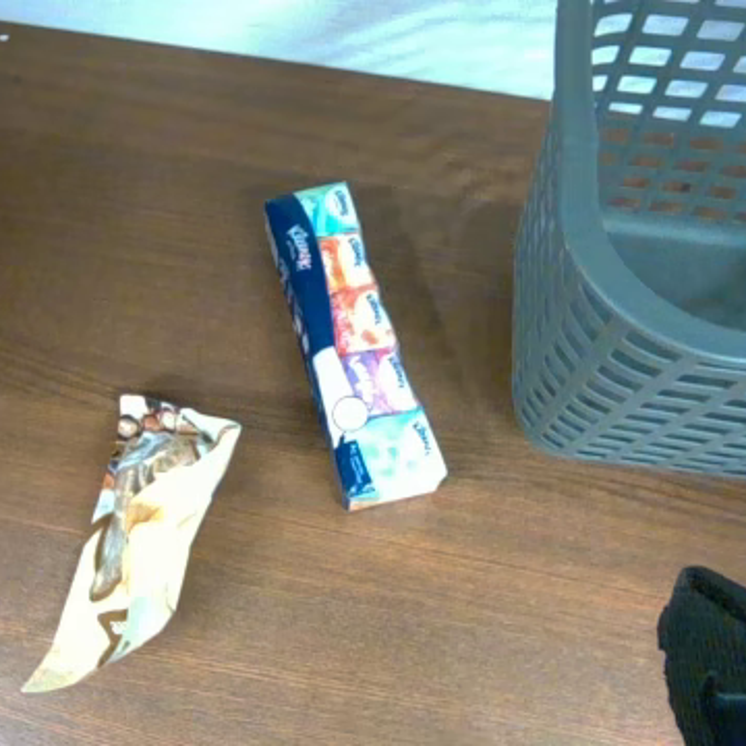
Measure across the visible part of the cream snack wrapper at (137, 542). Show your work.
Physical size ≈ 18.2 cm
Edges: (94, 671), (182, 410)
Apparent size = √((182 − 94)² + (671 − 410)²) = 275 px
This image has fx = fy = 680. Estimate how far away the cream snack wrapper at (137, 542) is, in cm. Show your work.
Distance = focal length × physical size / apparent size = 680 × 18.2 / 275 = 45.0 cm
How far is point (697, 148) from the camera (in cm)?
52.6
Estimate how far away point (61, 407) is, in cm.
54.9
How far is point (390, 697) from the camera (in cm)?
46.3
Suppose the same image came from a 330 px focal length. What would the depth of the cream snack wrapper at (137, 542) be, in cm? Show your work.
Distance = focal length × physical size / apparent size = 330 × 18.2 / 275 = 21.8 cm
